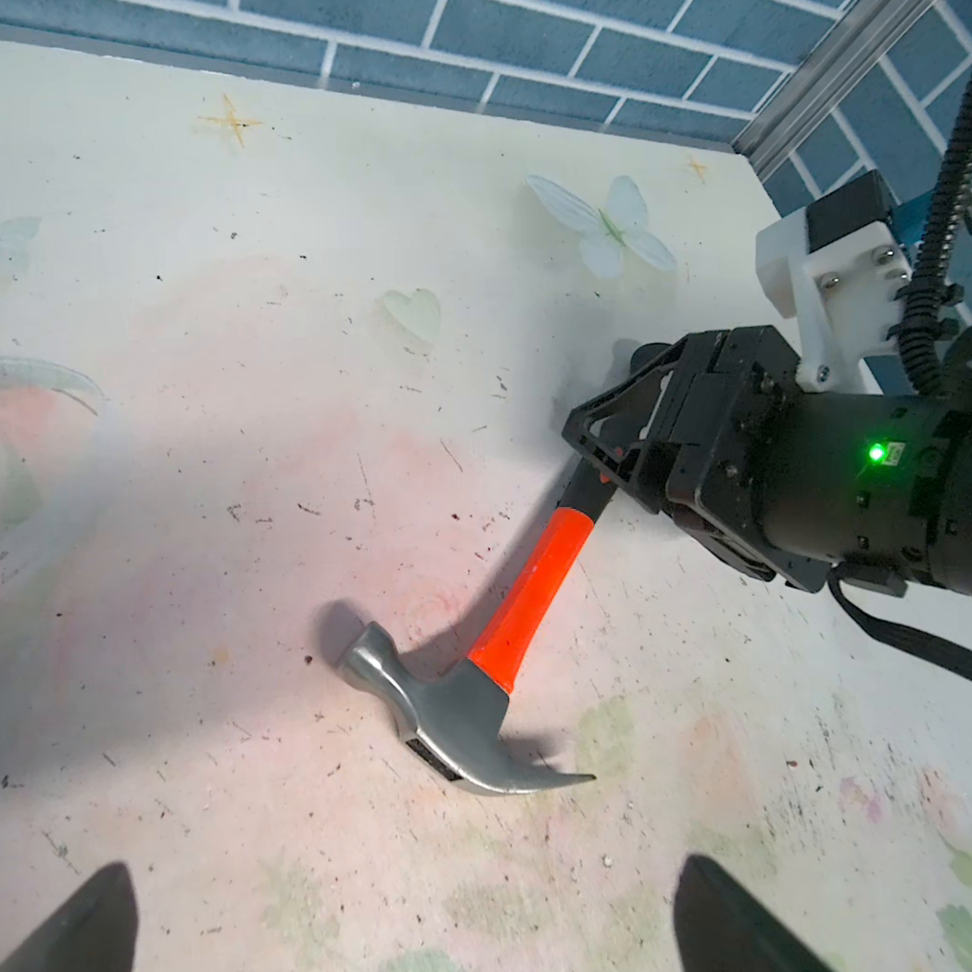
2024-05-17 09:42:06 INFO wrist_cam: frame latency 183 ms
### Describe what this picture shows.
A black robot arm reaches in from the right over the handle of an orange and black claw hammer on a pale, floral-patterned surface, with blue brick-patterned walls behind and two blurry gripper fingertips at the bottom edge.

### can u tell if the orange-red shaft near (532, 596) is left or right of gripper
right

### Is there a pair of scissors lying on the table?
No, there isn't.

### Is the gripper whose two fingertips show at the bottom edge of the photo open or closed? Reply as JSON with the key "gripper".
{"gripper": "open"}

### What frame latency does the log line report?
183 ms

